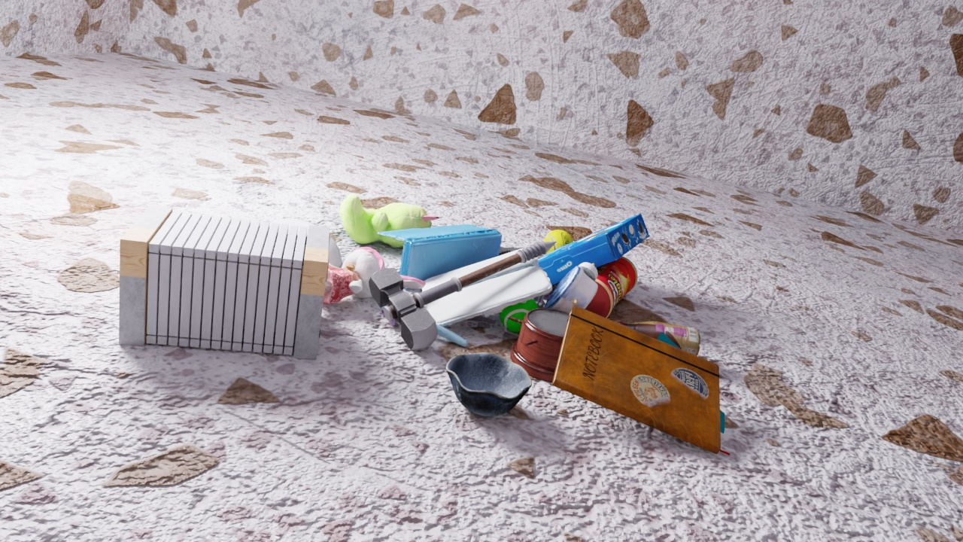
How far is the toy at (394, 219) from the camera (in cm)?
140.6
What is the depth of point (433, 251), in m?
1.265
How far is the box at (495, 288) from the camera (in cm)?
115.6
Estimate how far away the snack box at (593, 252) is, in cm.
135.7
